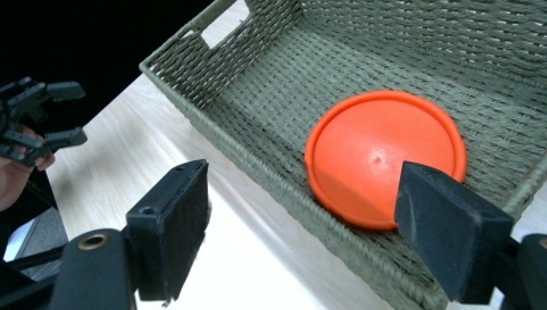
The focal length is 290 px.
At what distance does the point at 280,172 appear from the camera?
1.112ft

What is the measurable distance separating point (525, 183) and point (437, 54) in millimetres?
244

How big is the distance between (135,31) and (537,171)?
0.91 metres

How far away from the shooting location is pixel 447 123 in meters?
0.27

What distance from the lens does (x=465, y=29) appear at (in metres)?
0.29

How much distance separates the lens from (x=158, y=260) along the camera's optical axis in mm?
68

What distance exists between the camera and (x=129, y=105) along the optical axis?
55.0 cm

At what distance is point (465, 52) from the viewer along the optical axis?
31.3 cm

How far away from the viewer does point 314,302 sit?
0.852ft

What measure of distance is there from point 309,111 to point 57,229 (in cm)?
171.6

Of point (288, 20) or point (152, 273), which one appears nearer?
point (152, 273)

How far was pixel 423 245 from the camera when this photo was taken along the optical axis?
0.284ft

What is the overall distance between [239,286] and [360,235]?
13.4 centimetres

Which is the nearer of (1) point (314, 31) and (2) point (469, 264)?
(2) point (469, 264)

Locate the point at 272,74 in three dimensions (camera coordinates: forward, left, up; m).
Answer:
(0.430, 0.002, 0.119)

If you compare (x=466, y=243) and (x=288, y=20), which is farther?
(x=288, y=20)

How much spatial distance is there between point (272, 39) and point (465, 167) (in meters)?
0.33

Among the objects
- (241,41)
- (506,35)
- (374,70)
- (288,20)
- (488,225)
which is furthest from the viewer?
(288,20)

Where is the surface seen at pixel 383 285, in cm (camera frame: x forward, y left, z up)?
(18.7, -7.2, -8.6)

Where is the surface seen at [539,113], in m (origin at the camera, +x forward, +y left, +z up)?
(0.267, -0.248, 0.039)

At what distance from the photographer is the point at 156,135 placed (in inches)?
18.53

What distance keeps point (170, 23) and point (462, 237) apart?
3.062ft

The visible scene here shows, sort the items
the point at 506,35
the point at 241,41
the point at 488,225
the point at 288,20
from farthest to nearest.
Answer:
the point at 288,20 > the point at 241,41 > the point at 506,35 > the point at 488,225
